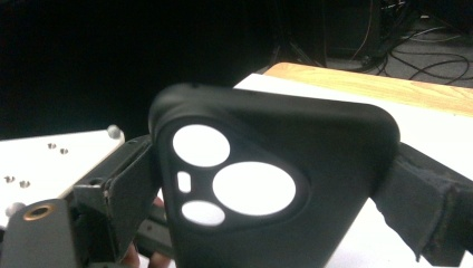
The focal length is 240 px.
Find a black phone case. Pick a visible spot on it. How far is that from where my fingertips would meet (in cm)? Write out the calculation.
Where the fingertips would meet: pixel (255, 151), depth ≈ 11.2 cm
Black phone case: pixel (327, 140), depth ≈ 7.6 cm
Ahead = object depth - fingertip depth = 7.6 - 11.2 = -3.6 cm
Right of the fingertips ≈ 2.0 cm
Down from the fingertips ≈ -0.6 cm
Distance = sqrt(ahead^2 + right^2 + down^2) = sqrt((-3.6)^2 + 2.0^2 + (-0.6)^2) = 4.2 cm
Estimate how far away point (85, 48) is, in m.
0.860
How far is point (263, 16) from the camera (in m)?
1.435
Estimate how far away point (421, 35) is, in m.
1.620
